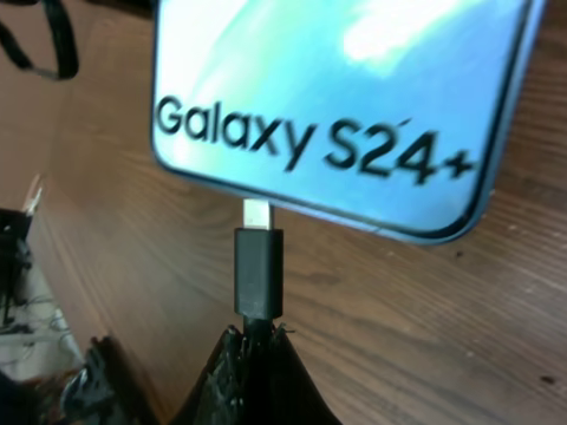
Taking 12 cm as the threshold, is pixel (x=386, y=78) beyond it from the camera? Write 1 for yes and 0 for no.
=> 0
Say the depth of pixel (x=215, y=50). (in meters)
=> 0.078 m
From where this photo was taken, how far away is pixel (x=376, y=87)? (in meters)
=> 0.065 m
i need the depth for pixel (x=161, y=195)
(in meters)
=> 0.402 m
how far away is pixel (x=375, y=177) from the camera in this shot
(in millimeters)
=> 67 mm
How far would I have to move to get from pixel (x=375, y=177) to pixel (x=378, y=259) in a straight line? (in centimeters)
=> 17.0 cm
